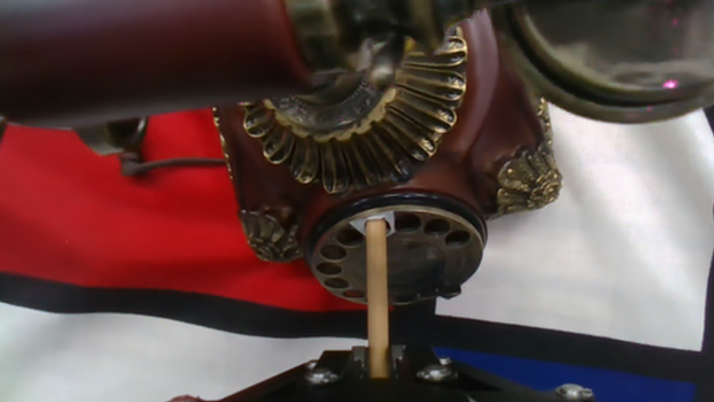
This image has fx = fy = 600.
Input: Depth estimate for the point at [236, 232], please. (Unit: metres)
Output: Approximately 0.388 metres.
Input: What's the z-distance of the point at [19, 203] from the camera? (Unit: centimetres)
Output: Approximately 40.7 centimetres.
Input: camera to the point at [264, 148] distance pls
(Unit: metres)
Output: Approximately 0.270 metres.
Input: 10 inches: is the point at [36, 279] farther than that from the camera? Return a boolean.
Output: True
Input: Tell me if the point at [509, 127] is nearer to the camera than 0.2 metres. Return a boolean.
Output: False
